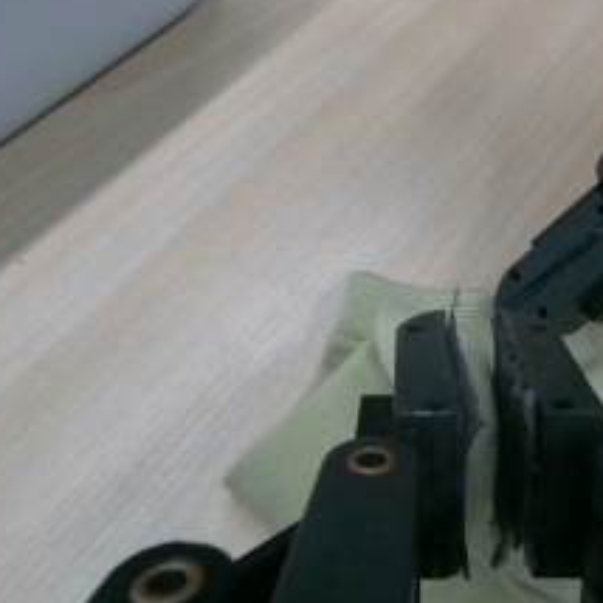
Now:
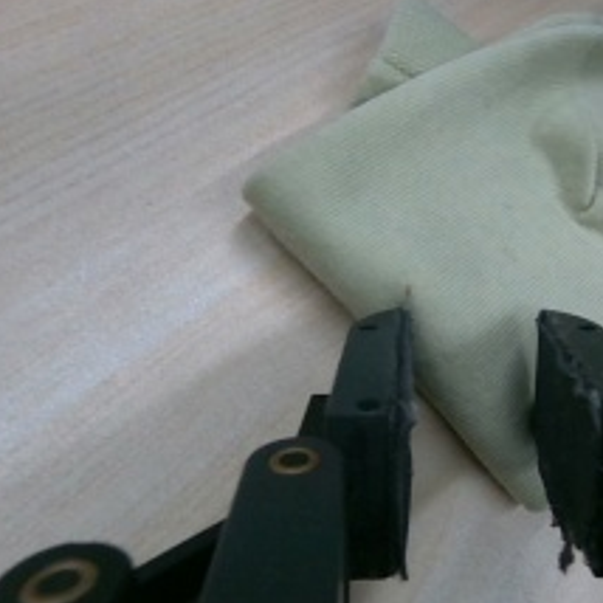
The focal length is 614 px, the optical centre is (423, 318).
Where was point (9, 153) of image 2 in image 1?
[144, 452]
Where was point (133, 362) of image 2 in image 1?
hidden
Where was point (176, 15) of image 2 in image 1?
[224, 302]
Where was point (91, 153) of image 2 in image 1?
[194, 434]
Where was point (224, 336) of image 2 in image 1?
hidden
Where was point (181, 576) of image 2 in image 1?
on the gripper
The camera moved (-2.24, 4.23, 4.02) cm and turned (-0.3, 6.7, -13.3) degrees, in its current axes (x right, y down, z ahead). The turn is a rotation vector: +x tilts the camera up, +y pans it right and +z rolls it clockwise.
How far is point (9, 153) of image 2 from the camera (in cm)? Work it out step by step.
Match in image 1: (144, 452)
Lens distortion: small
Without the rotation = (144, 452) rotated by (0.3, -6.7, 13.3) degrees = (28, 377)
Disparity in y = 377 − 153 = 224 px
Pixels from centre = 377 − 318 = 59 px
Depth = (focal length × move down − pixels from centre × move ahead) / disparity = (614 × 4.23 − 59 × 4.02) / 224 = (2597.22 − 237.18) / 224 = 2360.04 / 224 = 10.5 cm
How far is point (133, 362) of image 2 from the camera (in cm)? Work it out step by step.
Match in image 1: hidden, so can't triangulate
Depth by eye ≈ 10.0 cm
